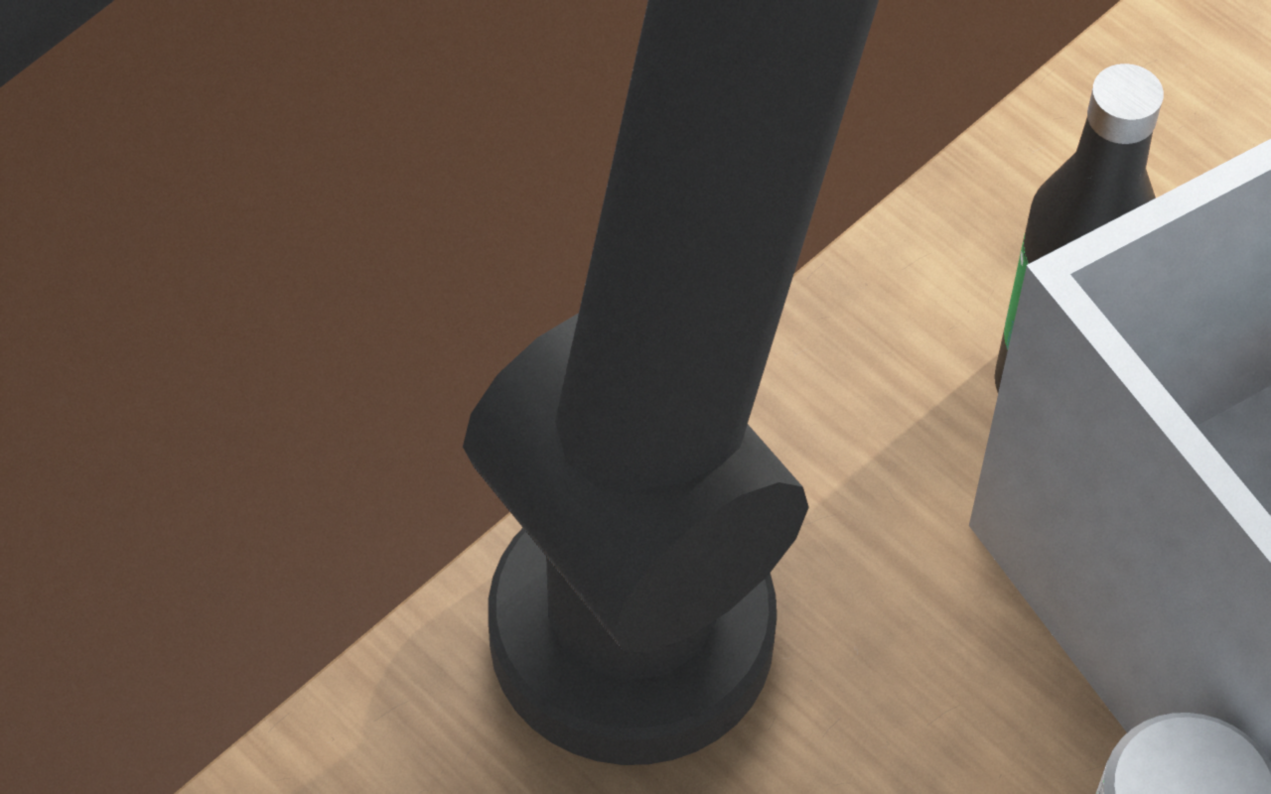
distant one of pixel 1018,583, pixel 475,494:
pixel 475,494
pixel 300,111 z-depth:
2.5 m
distance pixel 300,111 to pixel 436,559:
0.5 m
less depth (pixel 435,463 vs pixel 1100,351):
pixel 1100,351
pixel 691,94 camera range:
1.0 m
